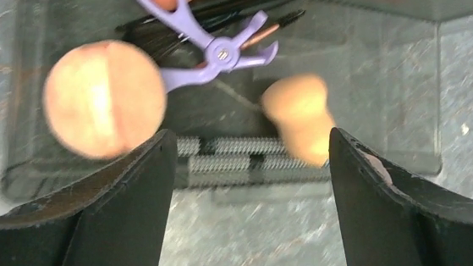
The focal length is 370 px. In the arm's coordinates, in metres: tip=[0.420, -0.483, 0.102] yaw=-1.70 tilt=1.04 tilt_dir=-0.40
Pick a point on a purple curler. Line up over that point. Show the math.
Purple curler: pixel (224, 59)
Spot straight below the gripper: (197, 135)
Offset right in the image ≈ 0.009 m
Offset up in the image ≈ 0.042 m
Image right, in the arm's axes = (cos(yaw), sin(yaw)) = (cos(-1.70), sin(-1.70)) = (-0.129, -0.992)
Image up, in the arm's axes = (-sin(yaw), cos(yaw)) = (0.992, -0.129)
Move = offset right × image right + offset up × image up = 0.009 × (-0.129, -0.992) + 0.042 × (0.992, -0.129) = (0.041, -0.014) m
New position = tip + move = (0.420, -0.483) + (0.041, -0.014) = (0.461, -0.497) m
Length of the move = √(0.041² + (-0.014)²) = 0.043 m
Lined up before the move (within 0.02 m)? 0.043 ≥ 0.02, so no
